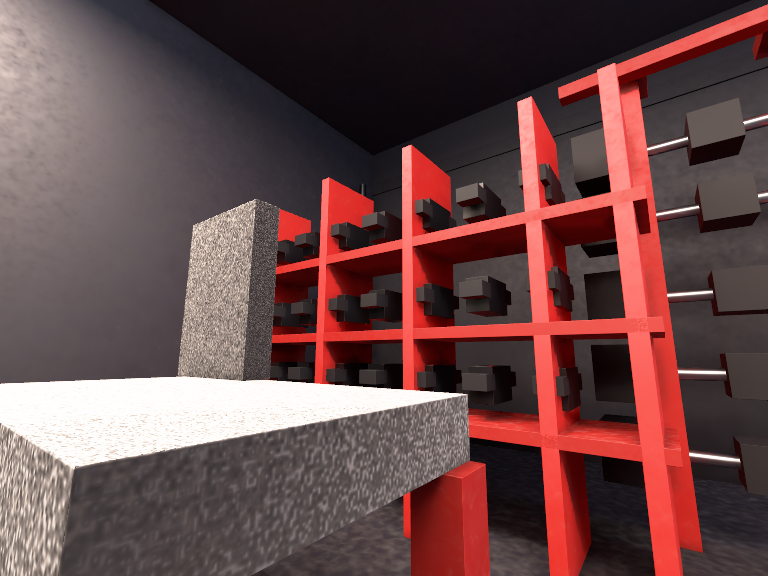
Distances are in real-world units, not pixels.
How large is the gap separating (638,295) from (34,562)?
145.8 centimetres

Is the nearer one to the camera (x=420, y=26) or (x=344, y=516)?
(x=344, y=516)

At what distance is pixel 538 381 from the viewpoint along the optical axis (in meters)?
1.358

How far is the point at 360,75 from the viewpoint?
329.2 cm

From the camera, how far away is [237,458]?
0.323m

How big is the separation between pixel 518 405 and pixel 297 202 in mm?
2717

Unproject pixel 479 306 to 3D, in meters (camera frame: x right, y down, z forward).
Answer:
(0.429, 0.083, 1.646)

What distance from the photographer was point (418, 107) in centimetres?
371.2

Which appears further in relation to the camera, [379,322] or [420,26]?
[379,322]

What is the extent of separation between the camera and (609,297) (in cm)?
175.4

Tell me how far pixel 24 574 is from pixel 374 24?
3358 millimetres

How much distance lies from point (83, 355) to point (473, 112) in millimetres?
3832

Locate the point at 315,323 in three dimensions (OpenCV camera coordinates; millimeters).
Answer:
(-437, 226, 2335)

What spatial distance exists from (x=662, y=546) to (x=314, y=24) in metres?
3.523

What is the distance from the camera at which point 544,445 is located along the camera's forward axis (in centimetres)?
131.5

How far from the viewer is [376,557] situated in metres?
1.427

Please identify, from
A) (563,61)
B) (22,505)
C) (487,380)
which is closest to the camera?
(22,505)

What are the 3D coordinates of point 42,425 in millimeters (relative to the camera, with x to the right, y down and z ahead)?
(-348, 140, 374)

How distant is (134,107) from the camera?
2.455 meters

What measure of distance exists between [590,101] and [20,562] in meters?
3.945

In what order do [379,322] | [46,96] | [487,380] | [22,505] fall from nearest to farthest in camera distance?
[22,505] → [487,380] → [46,96] → [379,322]

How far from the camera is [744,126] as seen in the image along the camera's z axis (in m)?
1.574

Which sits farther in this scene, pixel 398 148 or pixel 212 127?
pixel 398 148
